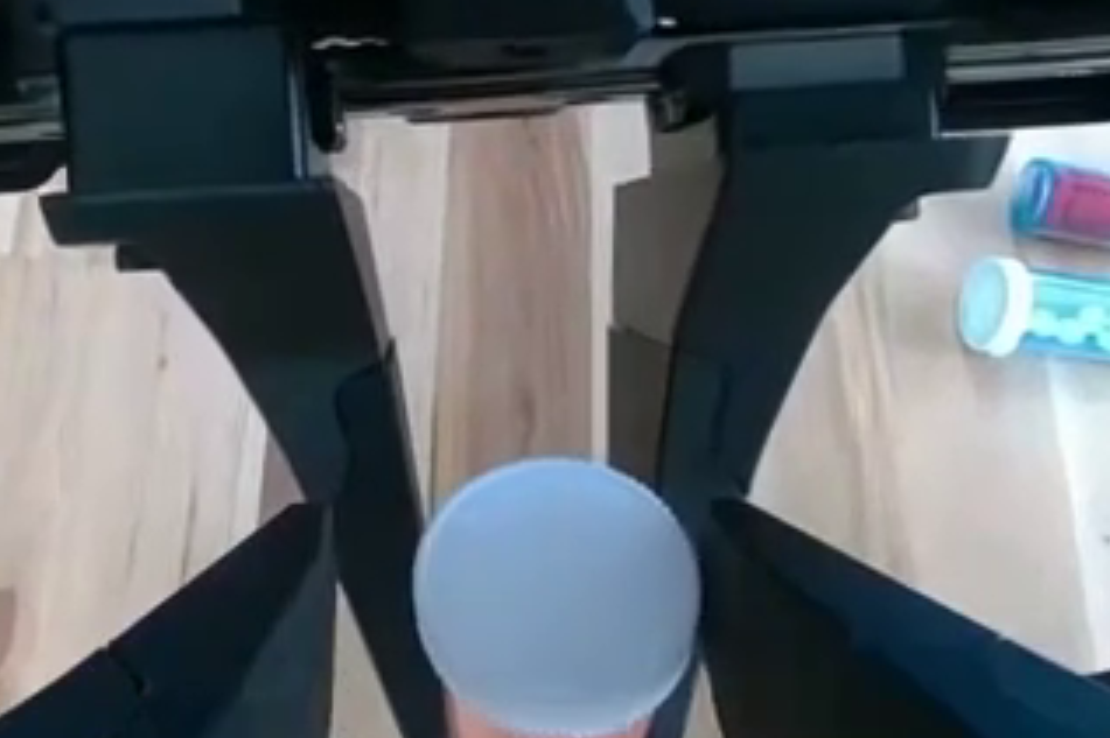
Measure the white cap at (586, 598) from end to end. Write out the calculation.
Physical size ~ 2.5 cm
Endpoints: (414, 598), (698, 598)
Size in the image = 698 - 414 = 284 px
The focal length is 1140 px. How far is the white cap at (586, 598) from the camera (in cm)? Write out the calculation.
Depth = focal length * physical size / size in the image = 1140 * 2.5 / 284 = 10.0 cm
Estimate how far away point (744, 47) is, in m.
0.12
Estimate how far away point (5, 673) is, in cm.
27.7
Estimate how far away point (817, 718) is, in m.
0.08
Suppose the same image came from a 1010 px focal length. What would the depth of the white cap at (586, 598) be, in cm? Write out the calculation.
Depth = focal length * physical size / size in the image = 1010 * 2.5 / 284 = 8.9 cm
